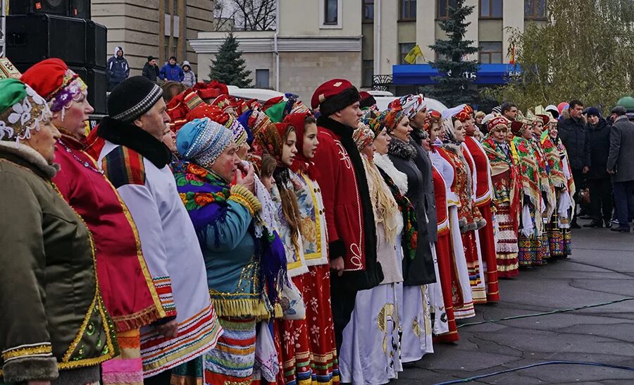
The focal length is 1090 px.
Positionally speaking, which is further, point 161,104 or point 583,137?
point 583,137

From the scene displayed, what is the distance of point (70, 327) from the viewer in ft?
12.5

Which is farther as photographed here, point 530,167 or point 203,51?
point 203,51

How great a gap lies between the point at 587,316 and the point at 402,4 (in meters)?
43.1

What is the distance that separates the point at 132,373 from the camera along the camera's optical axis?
15.1 feet

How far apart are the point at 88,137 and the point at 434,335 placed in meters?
5.07

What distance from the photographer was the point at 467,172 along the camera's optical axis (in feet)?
36.1

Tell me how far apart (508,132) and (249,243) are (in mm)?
9100

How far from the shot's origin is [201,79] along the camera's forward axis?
171 ft

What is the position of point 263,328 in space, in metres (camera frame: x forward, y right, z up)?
(6.05, -0.29, -0.75)

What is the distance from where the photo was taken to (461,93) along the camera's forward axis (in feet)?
139

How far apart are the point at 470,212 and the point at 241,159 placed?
5311 mm

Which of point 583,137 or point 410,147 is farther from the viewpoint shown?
point 583,137

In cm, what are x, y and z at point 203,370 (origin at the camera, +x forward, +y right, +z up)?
(556, -58, -91)

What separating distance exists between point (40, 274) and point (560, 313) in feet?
27.4

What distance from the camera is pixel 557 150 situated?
16141 mm

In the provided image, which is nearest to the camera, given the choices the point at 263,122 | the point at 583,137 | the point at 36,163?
the point at 36,163

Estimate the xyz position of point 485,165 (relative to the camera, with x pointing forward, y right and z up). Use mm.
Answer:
(12109, 1871, 301)

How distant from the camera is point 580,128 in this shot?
20094 mm

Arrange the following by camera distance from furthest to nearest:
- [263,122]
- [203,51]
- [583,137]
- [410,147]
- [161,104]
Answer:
1. [203,51]
2. [583,137]
3. [410,147]
4. [263,122]
5. [161,104]

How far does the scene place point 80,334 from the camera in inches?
151

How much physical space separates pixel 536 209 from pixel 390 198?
275 inches

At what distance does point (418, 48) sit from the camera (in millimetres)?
49625
